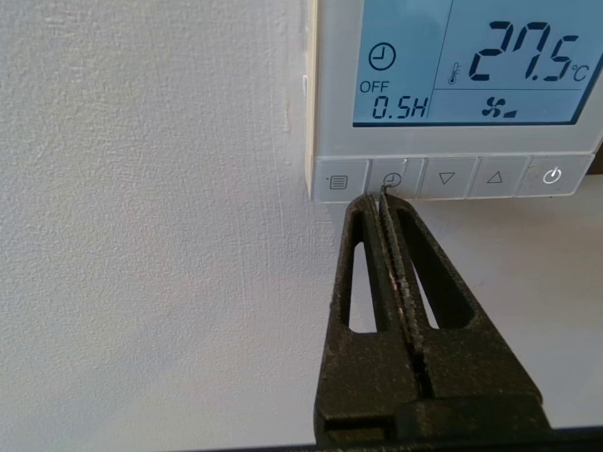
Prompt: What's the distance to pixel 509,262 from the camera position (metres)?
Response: About 0.169 metres

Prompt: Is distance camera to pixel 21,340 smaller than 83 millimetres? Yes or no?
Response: No

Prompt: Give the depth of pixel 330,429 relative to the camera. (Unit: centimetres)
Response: About 6.6 centimetres

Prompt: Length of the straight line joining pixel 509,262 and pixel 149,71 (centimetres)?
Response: About 15.4 centimetres

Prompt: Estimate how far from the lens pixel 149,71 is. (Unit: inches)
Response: About 4.4 inches

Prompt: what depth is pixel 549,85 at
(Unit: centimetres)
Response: About 10.6 centimetres

